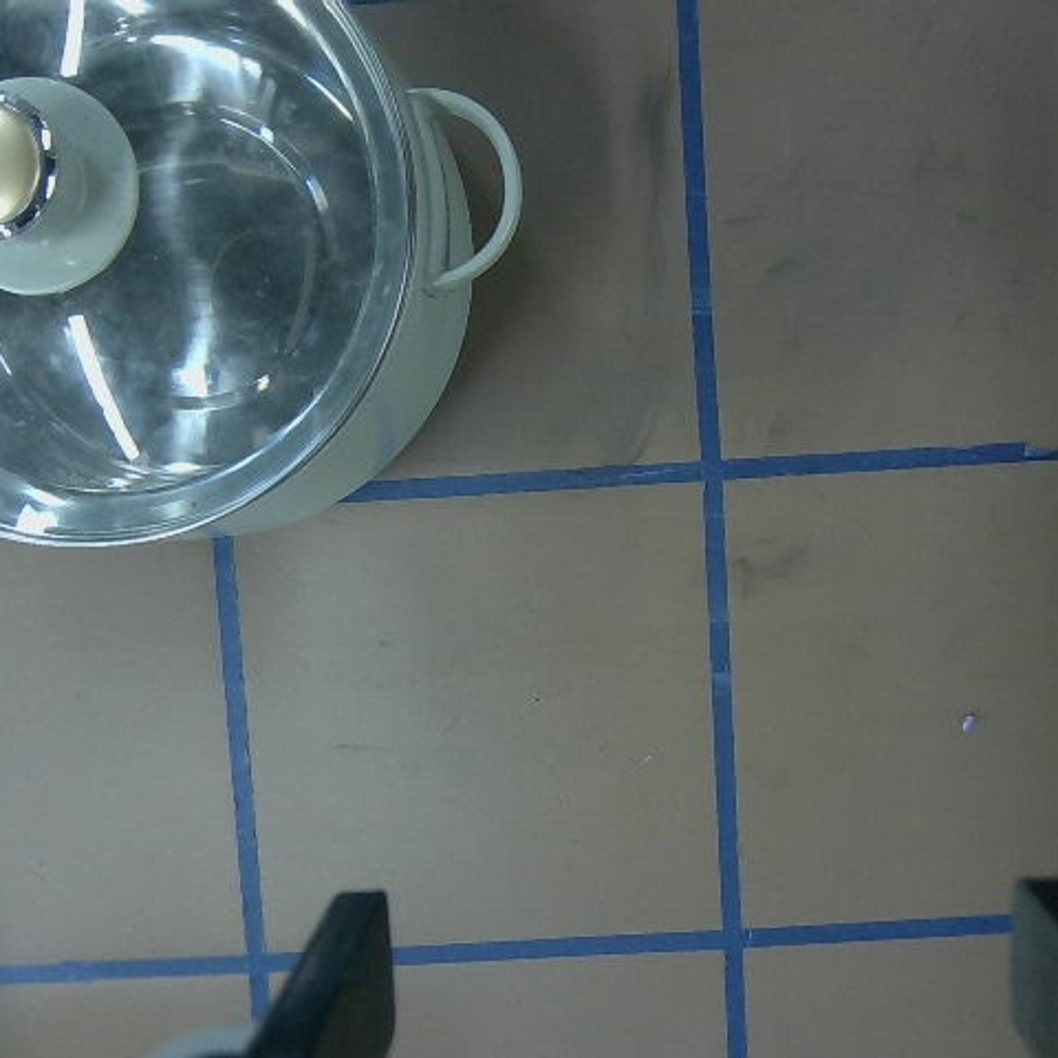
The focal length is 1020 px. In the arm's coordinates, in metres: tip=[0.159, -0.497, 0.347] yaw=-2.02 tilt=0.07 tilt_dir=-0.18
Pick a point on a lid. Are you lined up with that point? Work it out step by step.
Lid: at (223, 252)
Spot straight below the gripper: (658, 629)
Gap right in the image ≈ -0.160 m
Gap up in the image ≈ 0.158 m
Image right, in the arm's axes = (cos(yaw), sin(yaw)) = (cos(-2.02), sin(-2.02)) = (-0.434, -0.901)
Image up, in the arm's axes = (-sin(yaw), cos(yaw)) = (0.901, -0.434)
Move = gap right × image right + gap up × image up = -0.160 × (-0.434, -0.901) + 0.158 × (0.901, -0.434) = (0.212, 0.076) m
Target = tip + move = (0.159, -0.497) + (0.212, 0.076) = (0.371, -0.421) m
Length of the move = √(0.212² + 0.076²) = 0.225 m
Lined up (within 0.02 m)? 0.225 ≥ 0.02, so no
